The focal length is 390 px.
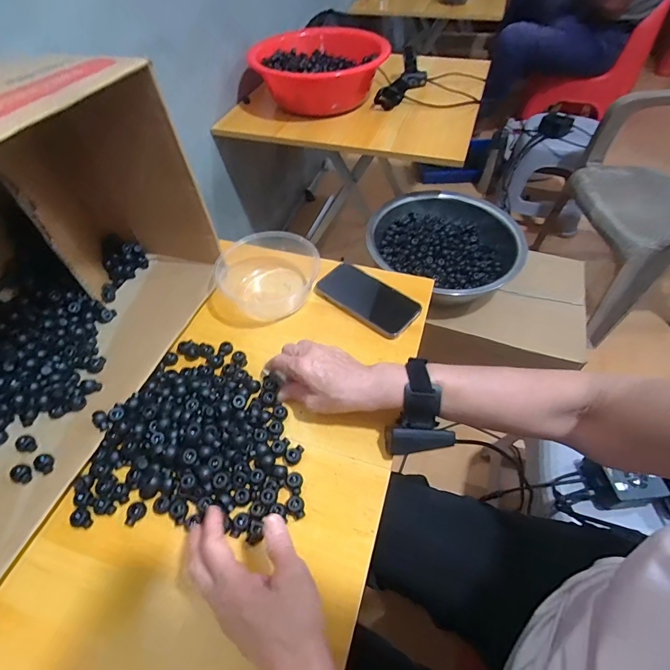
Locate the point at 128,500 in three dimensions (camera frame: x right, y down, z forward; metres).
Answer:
(-0.212, 0.170, 0.396)

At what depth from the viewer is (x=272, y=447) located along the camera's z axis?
42.1cm

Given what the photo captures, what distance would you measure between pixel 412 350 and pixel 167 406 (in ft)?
0.992

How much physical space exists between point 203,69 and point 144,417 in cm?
86.8

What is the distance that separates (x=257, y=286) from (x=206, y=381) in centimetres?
17.9

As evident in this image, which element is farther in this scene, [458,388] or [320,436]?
[320,436]

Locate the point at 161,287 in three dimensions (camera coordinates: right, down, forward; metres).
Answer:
(-0.256, -0.071, 0.571)

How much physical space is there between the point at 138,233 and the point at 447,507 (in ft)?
1.860

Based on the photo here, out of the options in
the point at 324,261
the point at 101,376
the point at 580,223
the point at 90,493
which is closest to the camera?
the point at 90,493

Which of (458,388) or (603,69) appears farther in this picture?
(603,69)

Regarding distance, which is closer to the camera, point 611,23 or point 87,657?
point 87,657

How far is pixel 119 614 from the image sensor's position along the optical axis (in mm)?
343

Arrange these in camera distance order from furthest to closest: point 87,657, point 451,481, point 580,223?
point 580,223 > point 451,481 > point 87,657

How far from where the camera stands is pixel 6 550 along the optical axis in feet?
1.190

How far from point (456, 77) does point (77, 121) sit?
918 mm

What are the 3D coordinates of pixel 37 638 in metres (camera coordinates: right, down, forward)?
(-0.257, 0.263, 0.334)

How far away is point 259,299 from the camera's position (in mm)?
566

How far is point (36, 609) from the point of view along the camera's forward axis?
1.141 feet

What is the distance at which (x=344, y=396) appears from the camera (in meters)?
0.399

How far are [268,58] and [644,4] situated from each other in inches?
55.28

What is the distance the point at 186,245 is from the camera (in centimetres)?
57.4

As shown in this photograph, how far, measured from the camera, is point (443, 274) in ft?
2.678

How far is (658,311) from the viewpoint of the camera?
1.218m
